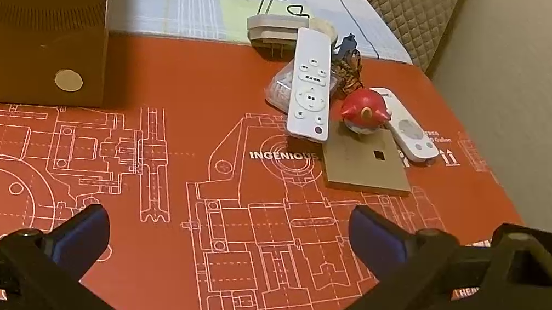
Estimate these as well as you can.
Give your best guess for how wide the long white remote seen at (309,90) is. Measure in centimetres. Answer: 3.9 cm
